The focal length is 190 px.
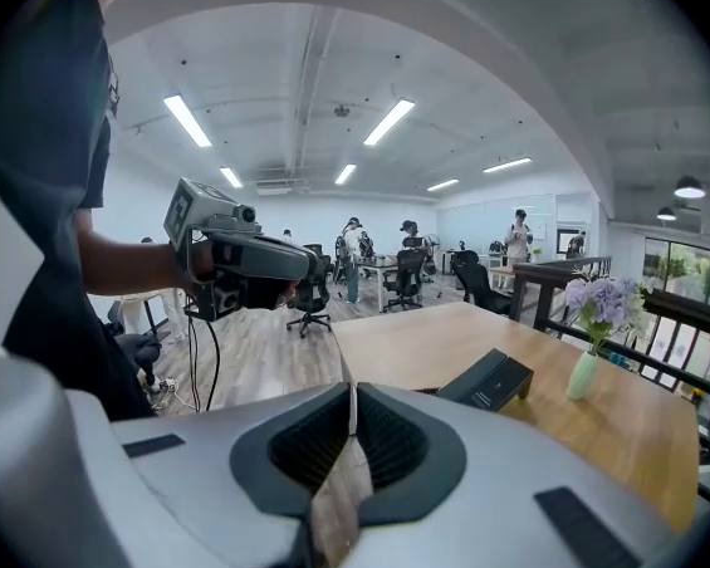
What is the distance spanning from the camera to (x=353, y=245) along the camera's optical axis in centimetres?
329.5

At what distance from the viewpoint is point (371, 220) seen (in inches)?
213.72

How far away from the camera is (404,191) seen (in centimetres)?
543.1

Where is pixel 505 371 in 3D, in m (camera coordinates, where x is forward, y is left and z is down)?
(0.336, -0.337, 0.193)

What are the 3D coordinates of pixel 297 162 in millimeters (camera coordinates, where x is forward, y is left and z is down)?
(4189, 1433, -3036)

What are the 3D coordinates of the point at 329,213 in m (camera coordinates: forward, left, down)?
(5.181, 0.708, -2.014)

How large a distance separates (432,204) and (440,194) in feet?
1.34

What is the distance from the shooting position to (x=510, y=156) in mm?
3220

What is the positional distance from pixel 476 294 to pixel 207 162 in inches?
216.73

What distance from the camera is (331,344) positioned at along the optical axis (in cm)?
215.8

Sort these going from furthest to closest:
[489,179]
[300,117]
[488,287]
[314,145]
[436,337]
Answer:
[489,179], [314,145], [300,117], [488,287], [436,337]

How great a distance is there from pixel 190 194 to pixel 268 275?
4.99 inches

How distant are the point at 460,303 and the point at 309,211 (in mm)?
4927

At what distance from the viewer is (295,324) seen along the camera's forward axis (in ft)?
8.99

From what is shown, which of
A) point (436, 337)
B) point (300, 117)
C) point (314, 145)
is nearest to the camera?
point (436, 337)

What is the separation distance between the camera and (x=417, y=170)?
4842mm

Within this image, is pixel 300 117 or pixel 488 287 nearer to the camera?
pixel 488 287

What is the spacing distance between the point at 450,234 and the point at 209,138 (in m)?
6.30

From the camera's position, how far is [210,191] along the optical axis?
0.582 feet

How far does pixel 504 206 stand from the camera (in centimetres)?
400.8

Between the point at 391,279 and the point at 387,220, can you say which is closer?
the point at 391,279

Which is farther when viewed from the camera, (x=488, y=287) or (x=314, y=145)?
(x=314, y=145)

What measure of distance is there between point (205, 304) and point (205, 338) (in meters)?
2.97
